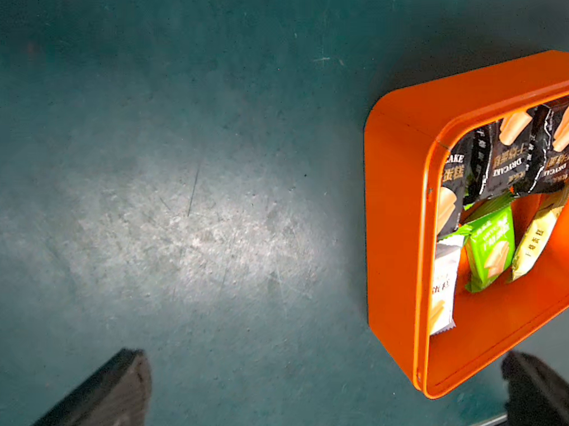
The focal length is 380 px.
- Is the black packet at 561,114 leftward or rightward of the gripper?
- Easy: right.
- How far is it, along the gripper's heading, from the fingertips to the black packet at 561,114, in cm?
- It's 17.0 cm.
